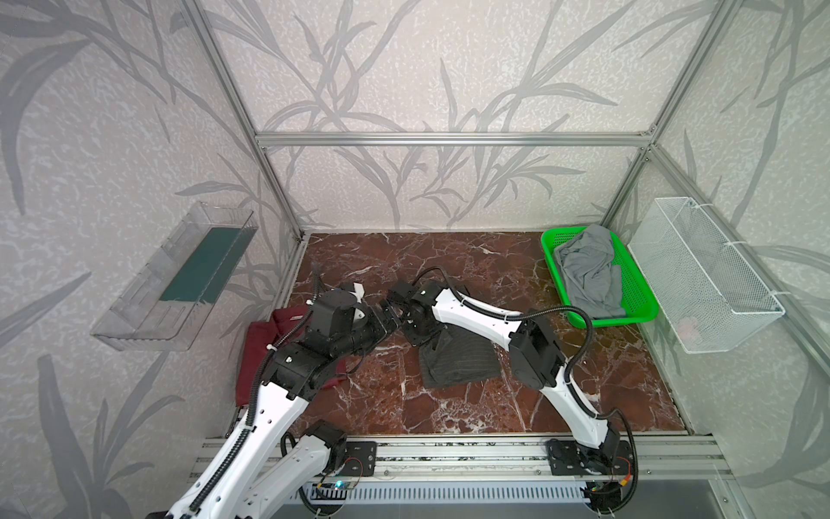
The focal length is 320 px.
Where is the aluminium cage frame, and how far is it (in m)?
(260, 142), 0.963 m
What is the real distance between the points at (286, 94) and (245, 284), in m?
0.566
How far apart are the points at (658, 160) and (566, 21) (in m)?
0.493
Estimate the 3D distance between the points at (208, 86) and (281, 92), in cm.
16.9
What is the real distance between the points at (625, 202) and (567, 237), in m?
0.238
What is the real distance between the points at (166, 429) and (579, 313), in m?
0.875
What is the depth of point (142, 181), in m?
0.623
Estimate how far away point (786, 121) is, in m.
0.624
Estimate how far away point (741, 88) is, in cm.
71.6
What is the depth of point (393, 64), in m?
0.835
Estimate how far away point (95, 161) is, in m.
0.535
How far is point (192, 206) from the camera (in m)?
0.763
